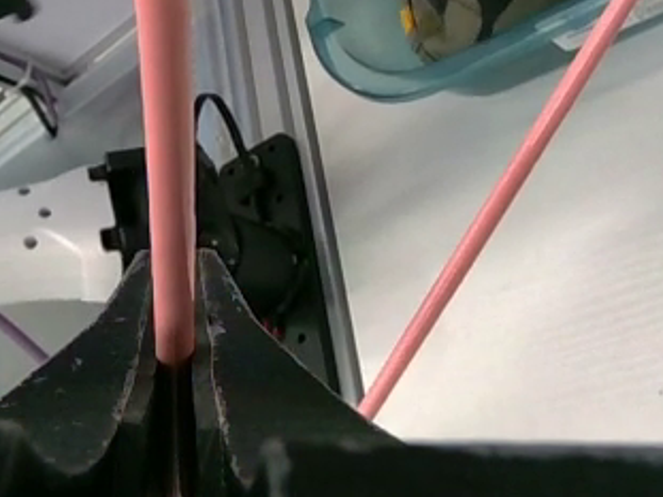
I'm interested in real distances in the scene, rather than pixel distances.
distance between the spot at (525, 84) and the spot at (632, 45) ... 6cm
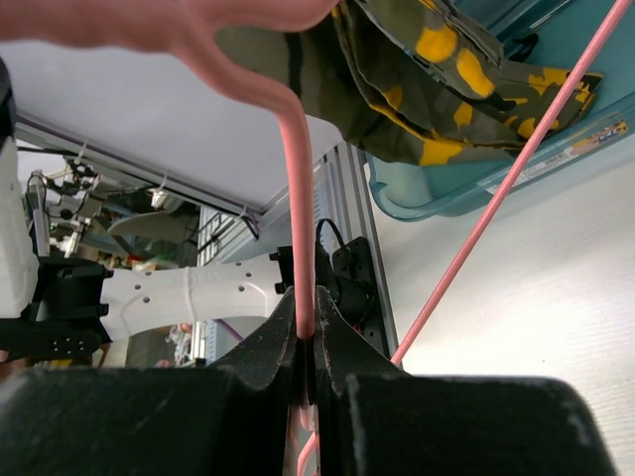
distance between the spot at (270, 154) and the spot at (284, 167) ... 4cm
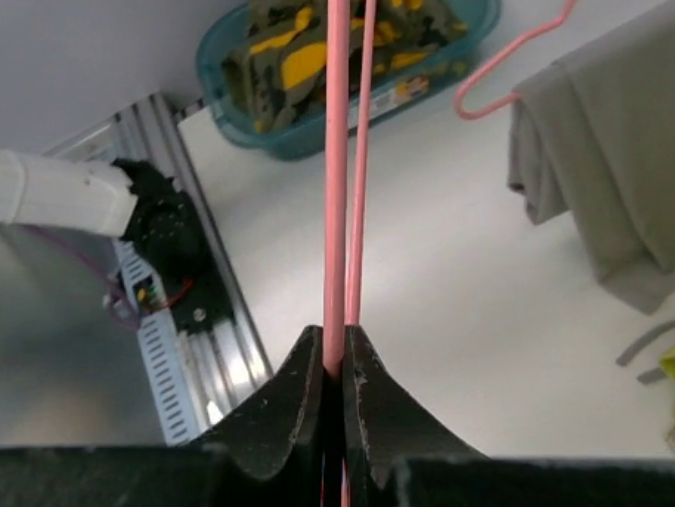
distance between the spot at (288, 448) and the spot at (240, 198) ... 68cm
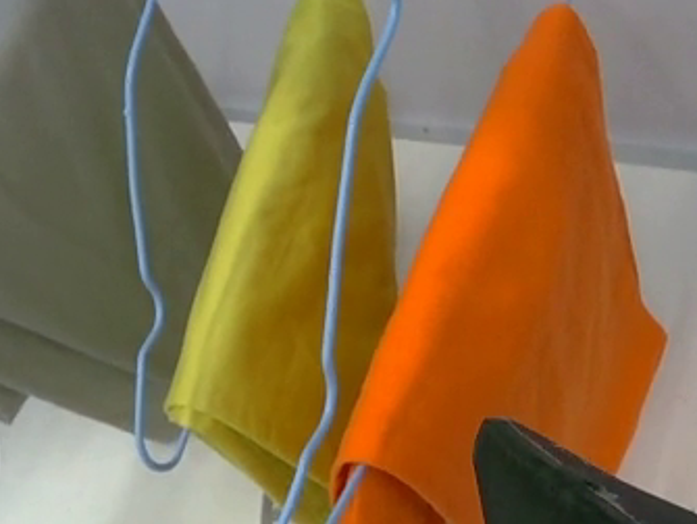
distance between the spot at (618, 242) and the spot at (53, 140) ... 35cm
